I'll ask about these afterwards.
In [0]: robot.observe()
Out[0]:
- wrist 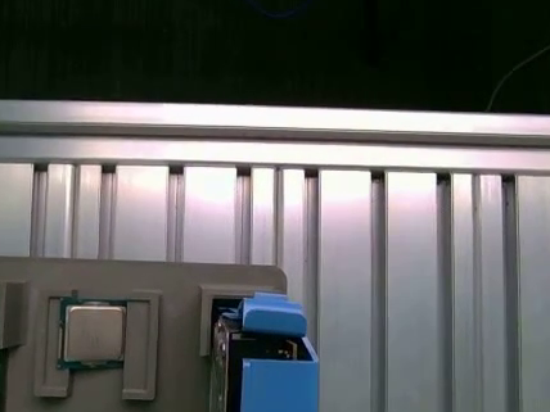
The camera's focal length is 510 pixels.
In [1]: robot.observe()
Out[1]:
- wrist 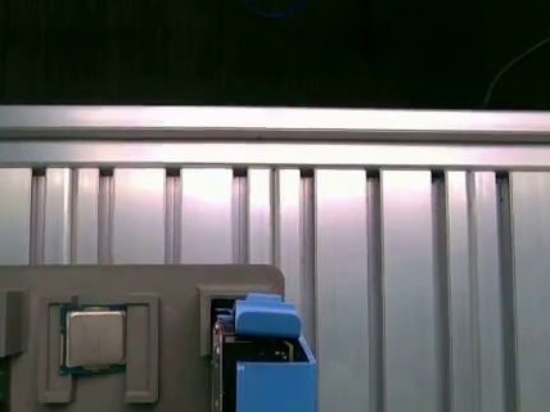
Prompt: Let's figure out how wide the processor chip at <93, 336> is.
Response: 3.1 centimetres

